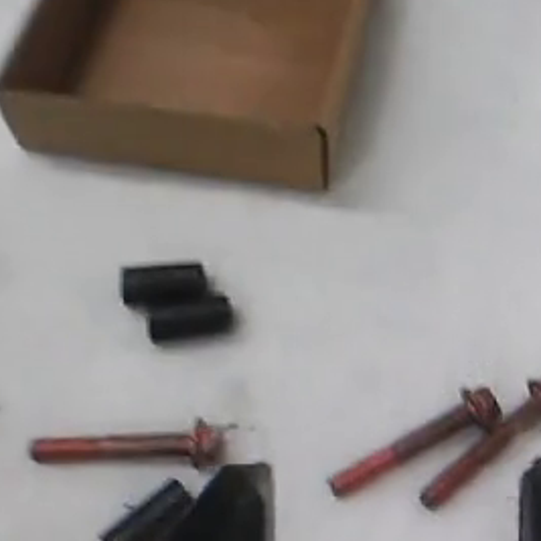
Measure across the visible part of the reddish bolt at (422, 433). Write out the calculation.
Real size ≈ 7.1 cm
Opposite edges: (331, 478), (495, 399)
Size in the image = √((495 - 331)² + (478 - 399)²) = 182 px
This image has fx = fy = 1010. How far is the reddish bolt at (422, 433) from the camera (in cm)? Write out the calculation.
Depth = focal length × real size / size in the image = 1010 × 7.1 / 182 = 39.4 cm
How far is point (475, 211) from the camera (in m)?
0.460
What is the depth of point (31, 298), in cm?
42.7
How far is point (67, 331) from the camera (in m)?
0.420
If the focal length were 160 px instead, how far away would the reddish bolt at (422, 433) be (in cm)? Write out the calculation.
Depth = focal length × real size / size in the image = 160 × 7.1 / 182 = 6.2 cm
